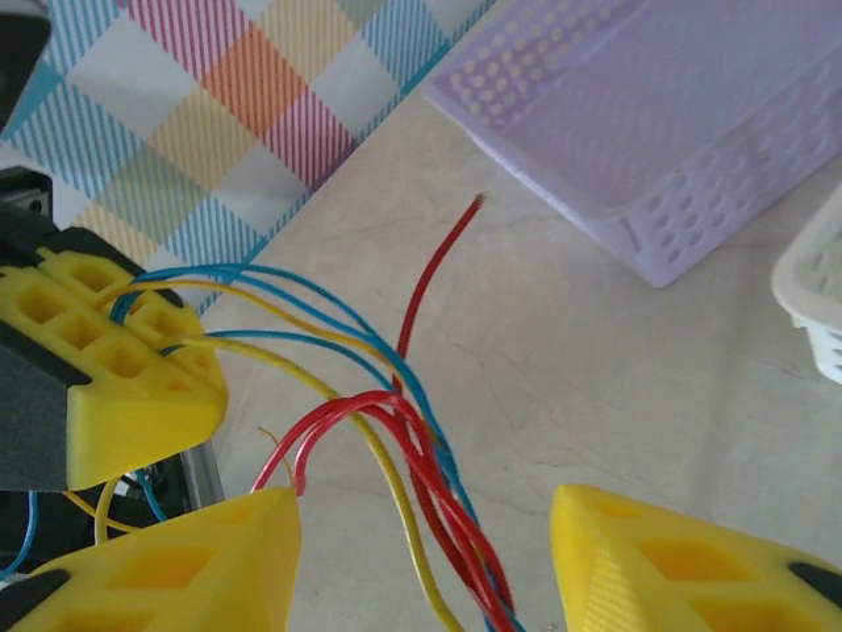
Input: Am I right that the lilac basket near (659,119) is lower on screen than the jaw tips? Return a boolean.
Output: False.
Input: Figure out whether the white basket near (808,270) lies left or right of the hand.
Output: Right, that's it.
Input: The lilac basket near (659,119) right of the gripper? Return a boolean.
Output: True
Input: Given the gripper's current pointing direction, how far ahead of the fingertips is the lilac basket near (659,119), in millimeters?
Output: 320mm.
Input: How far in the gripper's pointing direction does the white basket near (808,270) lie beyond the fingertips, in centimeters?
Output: Around 10.7cm to go.
